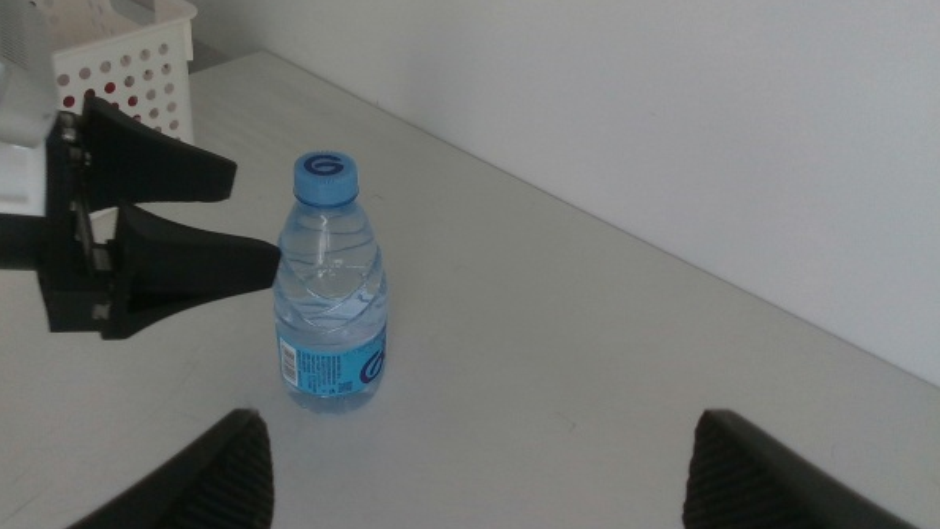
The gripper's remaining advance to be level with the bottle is 23.8 cm.
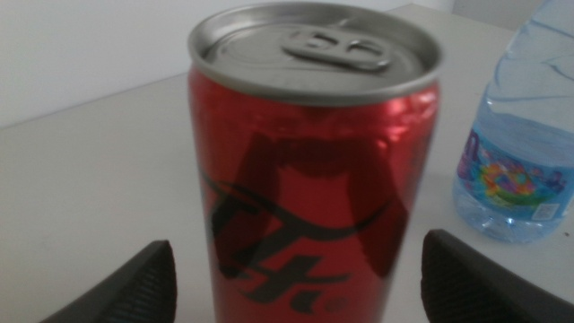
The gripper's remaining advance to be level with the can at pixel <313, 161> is 2.8 cm.
